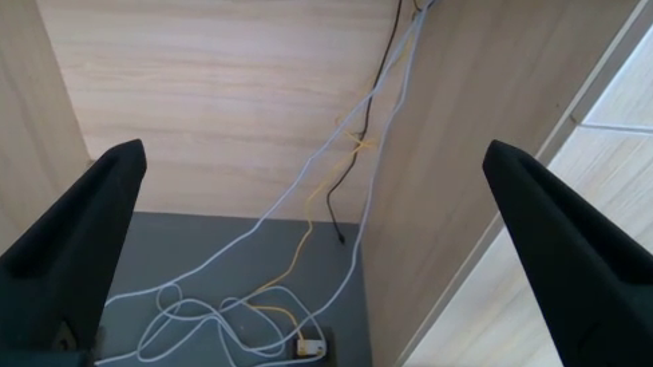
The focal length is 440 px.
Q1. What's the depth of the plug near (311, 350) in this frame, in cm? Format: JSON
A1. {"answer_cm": 108}

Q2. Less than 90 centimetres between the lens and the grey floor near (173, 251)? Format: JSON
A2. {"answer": false}

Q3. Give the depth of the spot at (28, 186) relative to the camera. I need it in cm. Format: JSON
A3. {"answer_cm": 84}

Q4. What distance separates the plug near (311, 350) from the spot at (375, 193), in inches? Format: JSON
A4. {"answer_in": 16}

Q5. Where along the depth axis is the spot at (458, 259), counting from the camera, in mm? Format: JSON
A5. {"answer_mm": 684}

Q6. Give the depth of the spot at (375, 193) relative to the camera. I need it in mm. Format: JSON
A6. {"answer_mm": 1145}

